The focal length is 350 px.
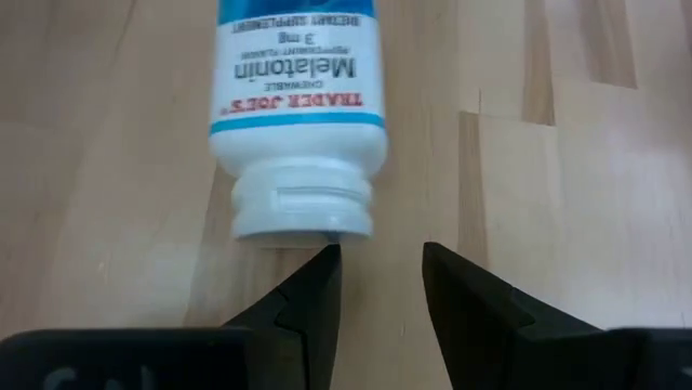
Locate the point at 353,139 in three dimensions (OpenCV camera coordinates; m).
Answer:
(0.001, -0.015, 0.089)

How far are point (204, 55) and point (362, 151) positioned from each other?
8.5cm

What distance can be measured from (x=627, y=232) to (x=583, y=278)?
0.030 meters

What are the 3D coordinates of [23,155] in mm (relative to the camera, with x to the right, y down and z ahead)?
(-109, -15, 116)

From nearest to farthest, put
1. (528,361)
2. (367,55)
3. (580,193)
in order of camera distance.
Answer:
(528,361) → (367,55) → (580,193)

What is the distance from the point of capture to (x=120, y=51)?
0.130m

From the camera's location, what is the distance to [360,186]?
0.090 meters

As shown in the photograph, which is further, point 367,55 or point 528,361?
point 367,55

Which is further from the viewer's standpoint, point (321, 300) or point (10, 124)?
point (10, 124)

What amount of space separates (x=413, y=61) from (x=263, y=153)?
9.1 centimetres

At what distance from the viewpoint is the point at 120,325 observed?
0.107m

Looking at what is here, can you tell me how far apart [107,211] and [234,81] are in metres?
0.066

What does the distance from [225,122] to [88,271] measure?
0.232 ft

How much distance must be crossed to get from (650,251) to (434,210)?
91 mm

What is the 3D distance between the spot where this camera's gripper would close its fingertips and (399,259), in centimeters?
1.7

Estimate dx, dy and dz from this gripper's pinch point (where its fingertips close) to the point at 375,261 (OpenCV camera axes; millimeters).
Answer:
(-1, 3, 14)

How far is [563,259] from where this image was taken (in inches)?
5.26

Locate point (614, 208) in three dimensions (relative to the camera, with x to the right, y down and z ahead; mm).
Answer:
(109, 4, 143)

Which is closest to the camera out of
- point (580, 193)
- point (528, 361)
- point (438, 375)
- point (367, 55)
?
point (528, 361)

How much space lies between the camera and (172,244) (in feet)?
0.379

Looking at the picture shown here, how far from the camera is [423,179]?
13.4 cm

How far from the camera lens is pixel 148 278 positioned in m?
0.112

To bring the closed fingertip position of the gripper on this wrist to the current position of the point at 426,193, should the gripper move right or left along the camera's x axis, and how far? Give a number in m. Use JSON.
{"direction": "right", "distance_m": 0.019}

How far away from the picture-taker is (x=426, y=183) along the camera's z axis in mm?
134

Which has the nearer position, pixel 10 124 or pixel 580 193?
pixel 10 124

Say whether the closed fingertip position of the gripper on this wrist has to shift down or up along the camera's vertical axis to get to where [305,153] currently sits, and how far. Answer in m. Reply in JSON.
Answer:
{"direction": "up", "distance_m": 0.030}

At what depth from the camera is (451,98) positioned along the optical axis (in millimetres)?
145
